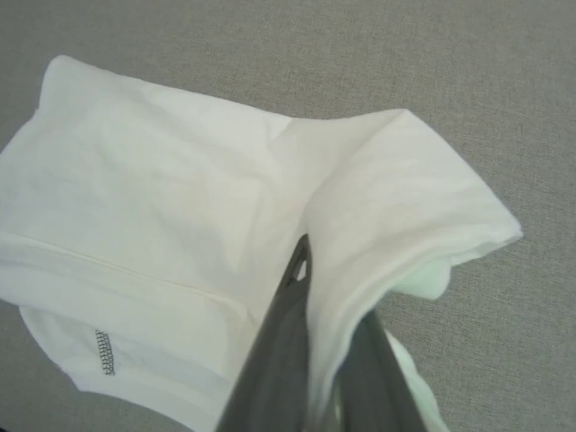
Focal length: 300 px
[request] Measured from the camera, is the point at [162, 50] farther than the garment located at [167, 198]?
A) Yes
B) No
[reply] A
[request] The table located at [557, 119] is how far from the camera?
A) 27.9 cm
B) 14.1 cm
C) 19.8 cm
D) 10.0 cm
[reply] C
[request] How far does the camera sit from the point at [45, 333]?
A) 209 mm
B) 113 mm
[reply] A
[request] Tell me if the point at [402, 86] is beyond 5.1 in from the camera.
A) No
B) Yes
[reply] B
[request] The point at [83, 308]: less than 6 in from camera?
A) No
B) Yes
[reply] A
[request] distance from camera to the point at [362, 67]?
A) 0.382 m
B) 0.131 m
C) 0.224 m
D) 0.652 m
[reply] C
